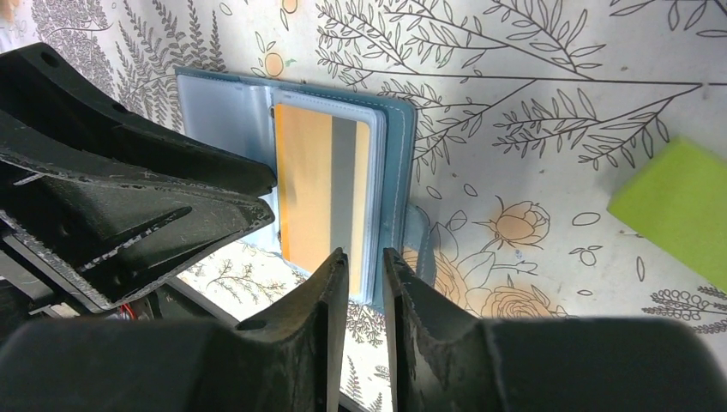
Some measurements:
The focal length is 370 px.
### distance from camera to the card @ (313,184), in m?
0.175 m.

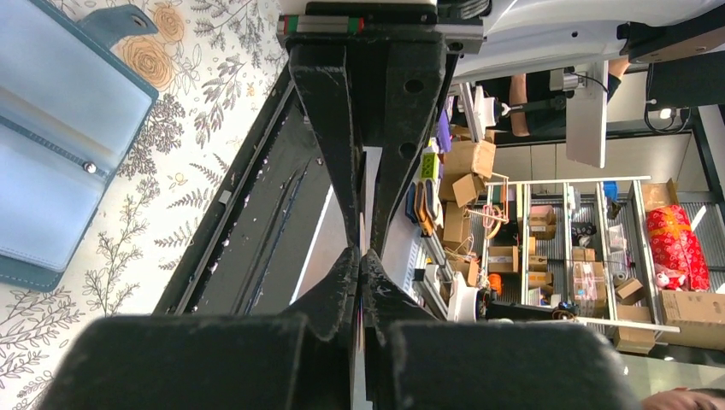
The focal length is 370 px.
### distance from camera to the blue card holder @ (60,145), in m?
0.220 m.

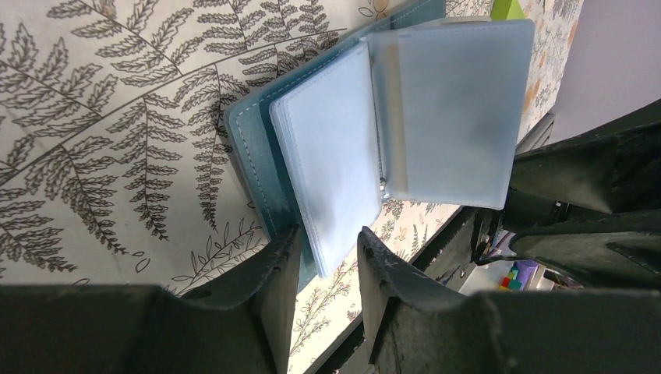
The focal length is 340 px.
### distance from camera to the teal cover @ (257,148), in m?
0.117 m.

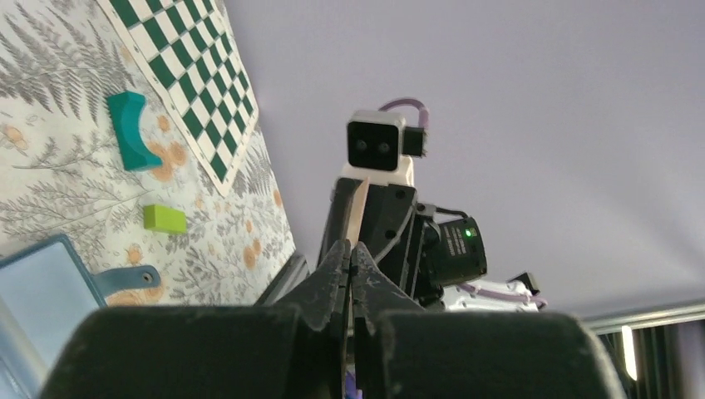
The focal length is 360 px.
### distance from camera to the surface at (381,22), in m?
0.719 m.

